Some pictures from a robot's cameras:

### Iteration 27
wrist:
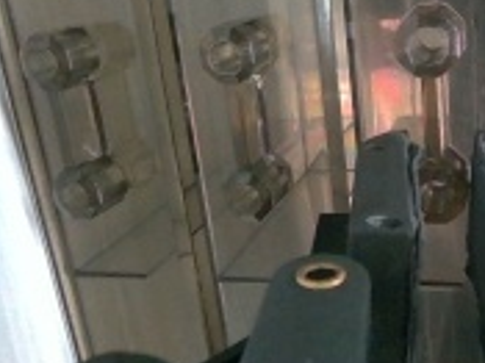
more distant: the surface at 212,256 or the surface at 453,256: The surface at 212,256
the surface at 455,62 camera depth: 8 centimeters
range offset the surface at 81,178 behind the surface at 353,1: 4 centimeters

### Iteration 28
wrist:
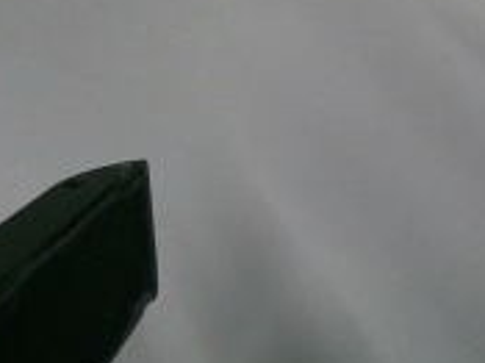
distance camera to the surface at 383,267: 12 centimeters
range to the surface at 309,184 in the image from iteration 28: 13 centimeters
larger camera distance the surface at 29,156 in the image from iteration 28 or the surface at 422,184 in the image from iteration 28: The surface at 29,156 in the image from iteration 28
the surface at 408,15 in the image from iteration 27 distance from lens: 8 centimeters
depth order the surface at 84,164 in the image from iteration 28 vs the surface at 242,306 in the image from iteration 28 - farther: The surface at 84,164 in the image from iteration 28
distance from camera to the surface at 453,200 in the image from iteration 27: 9 centimeters
